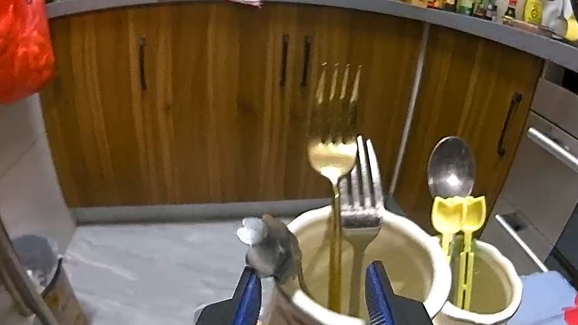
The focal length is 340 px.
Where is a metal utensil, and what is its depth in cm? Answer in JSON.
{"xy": [362, 198], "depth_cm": 17.9}
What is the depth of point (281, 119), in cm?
99.9
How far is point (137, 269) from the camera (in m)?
0.928
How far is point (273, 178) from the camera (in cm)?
111.3
